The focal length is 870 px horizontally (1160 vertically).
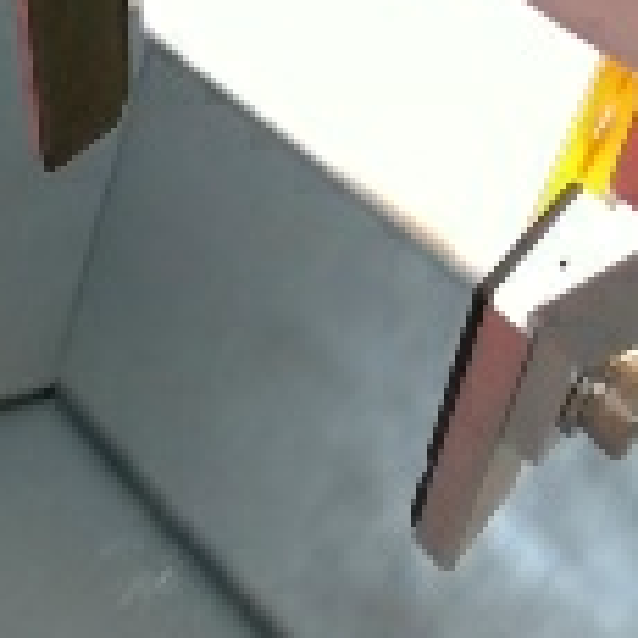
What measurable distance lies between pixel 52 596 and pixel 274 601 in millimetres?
122

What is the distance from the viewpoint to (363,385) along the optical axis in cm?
52.4

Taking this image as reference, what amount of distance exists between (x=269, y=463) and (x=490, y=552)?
5.06 inches

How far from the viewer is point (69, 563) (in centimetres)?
44.6

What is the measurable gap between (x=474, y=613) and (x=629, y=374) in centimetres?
37.0

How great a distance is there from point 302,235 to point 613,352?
46.8cm

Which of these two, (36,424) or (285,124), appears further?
(285,124)

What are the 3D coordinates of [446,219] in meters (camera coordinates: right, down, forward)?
(0.088, -0.051, 0.650)

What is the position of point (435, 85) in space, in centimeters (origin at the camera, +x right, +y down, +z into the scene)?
(7.9, -12.1, 65.2)

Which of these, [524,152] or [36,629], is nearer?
[36,629]

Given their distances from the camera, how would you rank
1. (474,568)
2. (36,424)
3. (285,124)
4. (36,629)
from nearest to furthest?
(36,629)
(474,568)
(36,424)
(285,124)

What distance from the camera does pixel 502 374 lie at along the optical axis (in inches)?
4.53

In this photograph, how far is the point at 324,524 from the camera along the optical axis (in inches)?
19.25

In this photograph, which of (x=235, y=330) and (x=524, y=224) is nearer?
(x=235, y=330)

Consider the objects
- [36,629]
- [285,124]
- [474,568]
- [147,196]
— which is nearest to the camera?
[36,629]

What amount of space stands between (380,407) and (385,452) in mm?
22

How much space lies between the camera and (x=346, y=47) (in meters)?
0.689

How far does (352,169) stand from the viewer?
2.243 ft

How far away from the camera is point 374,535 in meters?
0.484

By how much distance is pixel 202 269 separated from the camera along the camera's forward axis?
0.569 m

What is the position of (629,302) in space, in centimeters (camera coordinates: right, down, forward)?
(3.4, -0.1, 10.5)

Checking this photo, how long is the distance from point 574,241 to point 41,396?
48.3 cm

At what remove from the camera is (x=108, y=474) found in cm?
51.8
